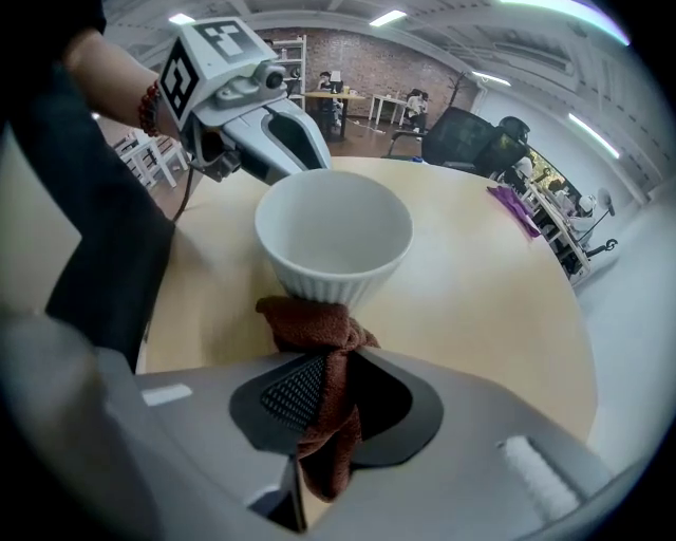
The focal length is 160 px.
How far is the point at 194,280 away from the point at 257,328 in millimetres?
107

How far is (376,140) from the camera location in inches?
103.50

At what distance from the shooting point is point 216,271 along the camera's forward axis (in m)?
0.164

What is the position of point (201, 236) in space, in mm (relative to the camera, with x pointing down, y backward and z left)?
(-45, -186, 206)

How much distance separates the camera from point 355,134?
2678mm

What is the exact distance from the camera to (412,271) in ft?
0.631

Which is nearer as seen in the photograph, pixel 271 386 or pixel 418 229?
pixel 271 386

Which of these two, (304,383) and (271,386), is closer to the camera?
(271,386)

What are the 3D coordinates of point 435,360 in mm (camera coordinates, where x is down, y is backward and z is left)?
(99, -139, -100)

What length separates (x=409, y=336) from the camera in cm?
15.0

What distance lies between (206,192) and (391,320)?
1.246ft

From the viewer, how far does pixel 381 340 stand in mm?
146

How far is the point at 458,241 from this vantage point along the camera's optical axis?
23.3cm

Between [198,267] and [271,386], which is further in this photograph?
[198,267]

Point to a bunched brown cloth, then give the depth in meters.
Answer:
(315, 336), 0.099 meters

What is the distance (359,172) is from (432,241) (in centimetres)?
20.3

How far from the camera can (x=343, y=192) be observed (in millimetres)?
112

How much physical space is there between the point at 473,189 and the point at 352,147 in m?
2.646
